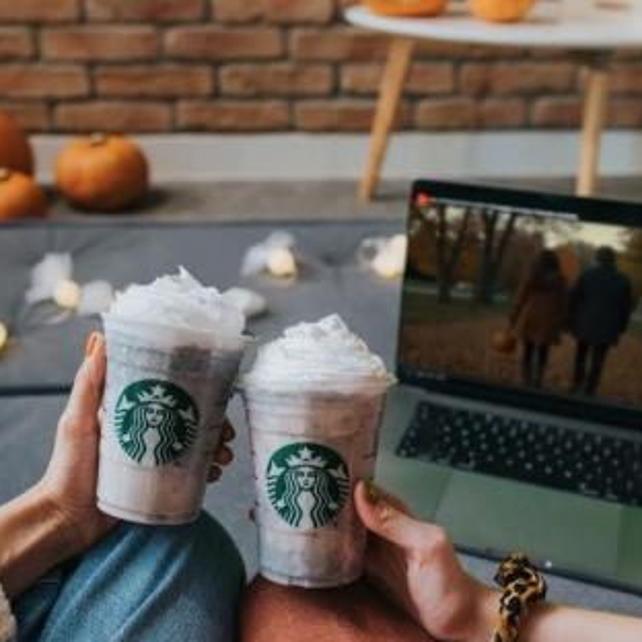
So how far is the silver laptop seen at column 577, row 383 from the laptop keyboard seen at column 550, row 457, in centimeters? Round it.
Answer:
10 centimeters.
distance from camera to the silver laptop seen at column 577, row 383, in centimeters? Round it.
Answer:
154 centimeters.
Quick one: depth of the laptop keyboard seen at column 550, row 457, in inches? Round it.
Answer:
58 inches.
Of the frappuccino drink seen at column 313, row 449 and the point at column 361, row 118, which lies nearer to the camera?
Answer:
The frappuccino drink seen at column 313, row 449.
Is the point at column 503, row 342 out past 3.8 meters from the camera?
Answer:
No.
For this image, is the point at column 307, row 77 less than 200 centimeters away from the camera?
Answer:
No.
